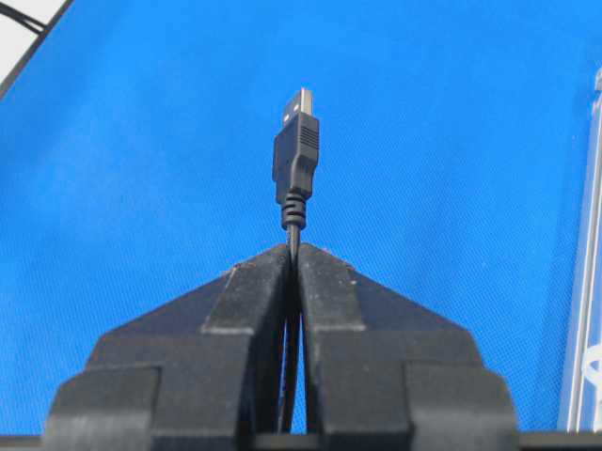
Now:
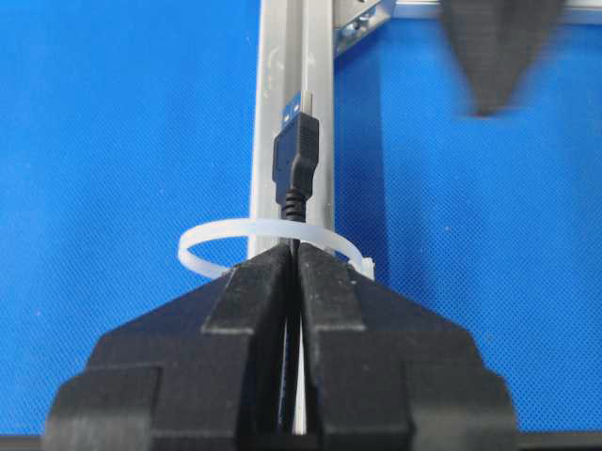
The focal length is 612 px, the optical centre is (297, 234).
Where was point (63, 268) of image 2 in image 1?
hidden
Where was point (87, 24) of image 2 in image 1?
[425, 84]
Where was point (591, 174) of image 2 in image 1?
out of view
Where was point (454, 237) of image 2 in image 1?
out of view
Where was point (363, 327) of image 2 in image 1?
on the gripper
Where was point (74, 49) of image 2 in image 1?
[412, 104]
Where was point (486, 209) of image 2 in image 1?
out of view
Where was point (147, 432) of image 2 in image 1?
on the gripper
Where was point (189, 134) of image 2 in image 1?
[514, 213]
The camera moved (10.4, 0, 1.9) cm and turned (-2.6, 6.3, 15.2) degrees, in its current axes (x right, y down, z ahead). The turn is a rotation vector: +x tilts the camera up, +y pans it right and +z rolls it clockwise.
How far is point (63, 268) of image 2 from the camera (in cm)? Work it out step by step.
Same point in image 1: hidden, so can't triangulate
Depth ~ 23.1 cm
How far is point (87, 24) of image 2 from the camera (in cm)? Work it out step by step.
Same point in image 1: (425, 84)
Lens distortion: small
With the camera's turn undone = (425, 84) rotated by (2.6, -6.3, -15.2) degrees = (311, 37)
Parallax in x = 311 - 87 = 224 px
Pixels from centre = 311 - 297 = 14 px
Depth = (focal length * move right - pixels from centre * move ahead) / parallax = (612 * 10.4 - 14 * 1.9) / 224 = (6364.8 - 26.6) / 224 = 6338.2 / 224 = 28.3 cm
